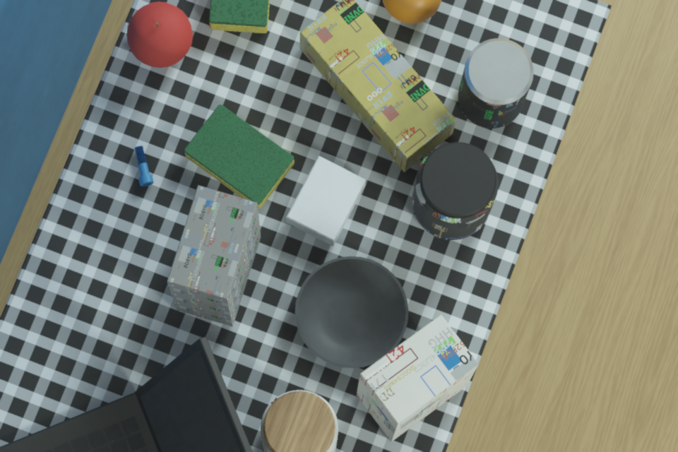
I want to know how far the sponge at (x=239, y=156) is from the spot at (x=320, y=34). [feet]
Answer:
0.5
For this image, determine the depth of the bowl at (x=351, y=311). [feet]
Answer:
7.7
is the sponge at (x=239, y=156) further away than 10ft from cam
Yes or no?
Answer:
No
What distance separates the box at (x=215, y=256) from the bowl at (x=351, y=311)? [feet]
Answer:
0.7
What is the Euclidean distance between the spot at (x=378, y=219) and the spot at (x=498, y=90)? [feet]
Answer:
0.7
